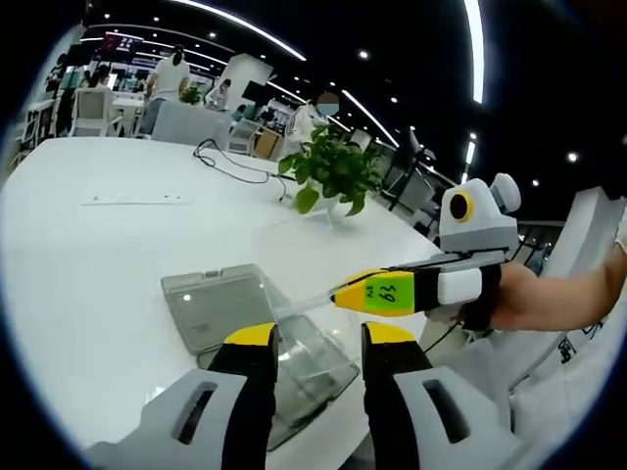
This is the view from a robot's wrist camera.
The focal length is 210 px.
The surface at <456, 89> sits 2297 millimetres from the camera.
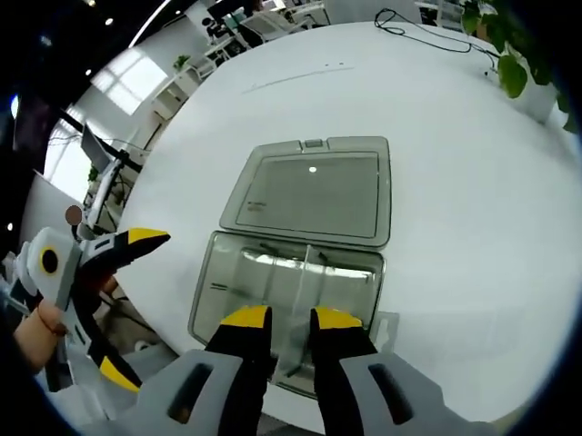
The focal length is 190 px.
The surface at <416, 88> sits 209 millimetres from the camera.
